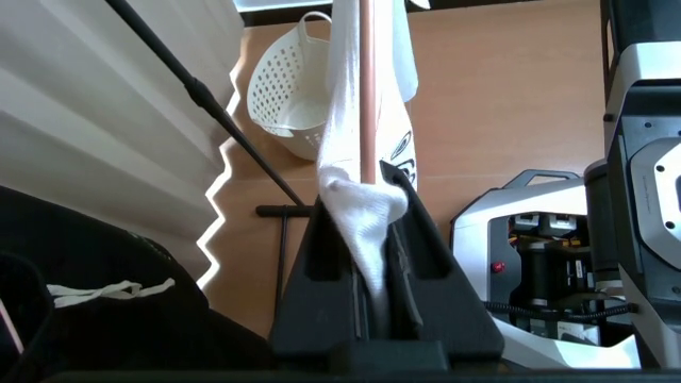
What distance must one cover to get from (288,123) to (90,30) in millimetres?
788

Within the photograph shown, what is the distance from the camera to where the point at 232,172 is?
1546 millimetres

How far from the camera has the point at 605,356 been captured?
824 mm

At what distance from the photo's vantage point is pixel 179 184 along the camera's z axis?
46.82 inches

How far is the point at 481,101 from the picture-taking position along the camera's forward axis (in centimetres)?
137.3

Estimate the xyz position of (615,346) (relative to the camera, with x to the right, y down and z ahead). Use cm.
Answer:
(67.3, 37.8, 83.2)

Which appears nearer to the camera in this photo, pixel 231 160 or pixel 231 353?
pixel 231 353

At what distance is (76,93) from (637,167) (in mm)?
1008

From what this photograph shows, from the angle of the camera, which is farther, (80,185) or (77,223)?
(80,185)

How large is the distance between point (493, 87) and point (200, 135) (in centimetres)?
114.8

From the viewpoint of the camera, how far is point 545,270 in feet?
3.139

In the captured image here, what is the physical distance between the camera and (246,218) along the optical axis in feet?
4.778

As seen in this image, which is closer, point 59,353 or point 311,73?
point 59,353

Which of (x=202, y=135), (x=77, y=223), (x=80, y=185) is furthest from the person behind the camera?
(x=202, y=135)

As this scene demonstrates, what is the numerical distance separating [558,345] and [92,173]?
1229 mm

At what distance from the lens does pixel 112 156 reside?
893mm

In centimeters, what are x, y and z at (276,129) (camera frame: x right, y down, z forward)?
(-21.6, -21.6, 121.6)

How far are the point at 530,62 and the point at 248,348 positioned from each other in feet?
4.733

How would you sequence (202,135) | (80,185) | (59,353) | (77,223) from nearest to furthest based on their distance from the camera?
(59,353) < (77,223) < (80,185) < (202,135)

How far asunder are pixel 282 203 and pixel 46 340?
1.149m

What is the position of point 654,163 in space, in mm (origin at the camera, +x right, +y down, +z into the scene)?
(339, -29, 368)

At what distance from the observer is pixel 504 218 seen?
1.012 meters

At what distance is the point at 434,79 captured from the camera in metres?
1.457
